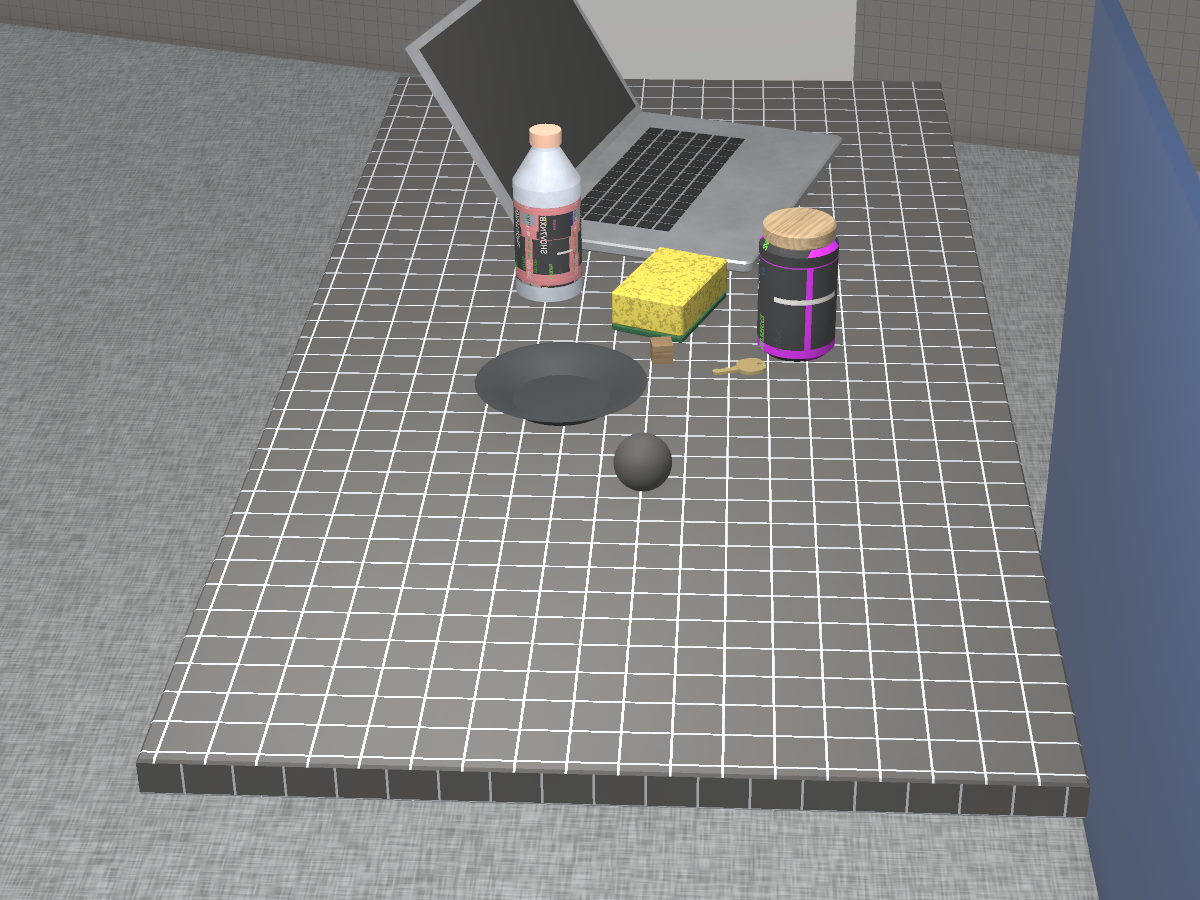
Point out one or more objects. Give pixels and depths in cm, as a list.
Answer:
- bottle (547, 220): 212.9 cm
- plate (560, 382): 201.8 cm

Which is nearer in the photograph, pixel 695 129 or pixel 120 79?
pixel 695 129

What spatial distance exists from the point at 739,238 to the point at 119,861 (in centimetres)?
101.8

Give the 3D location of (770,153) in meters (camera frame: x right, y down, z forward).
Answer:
(0.186, -0.323, 2.461)

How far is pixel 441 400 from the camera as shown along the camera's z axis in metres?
1.999

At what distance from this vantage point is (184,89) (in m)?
4.762

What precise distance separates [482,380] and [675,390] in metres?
0.172

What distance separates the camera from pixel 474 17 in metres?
2.347

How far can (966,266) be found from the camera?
2.230m

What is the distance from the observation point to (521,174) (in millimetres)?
2127

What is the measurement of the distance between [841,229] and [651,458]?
1.888 ft

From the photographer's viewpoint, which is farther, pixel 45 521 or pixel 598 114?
pixel 45 521

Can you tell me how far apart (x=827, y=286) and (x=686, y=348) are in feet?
0.483

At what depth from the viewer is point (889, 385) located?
201.4 cm

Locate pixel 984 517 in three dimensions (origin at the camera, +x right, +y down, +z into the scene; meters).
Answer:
(0.309, 0.054, 1.815)

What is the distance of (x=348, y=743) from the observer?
156.3cm

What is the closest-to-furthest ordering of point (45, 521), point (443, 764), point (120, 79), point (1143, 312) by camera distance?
point (443, 764) → point (1143, 312) → point (45, 521) → point (120, 79)

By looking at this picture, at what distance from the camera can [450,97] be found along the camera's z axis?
7.403 ft
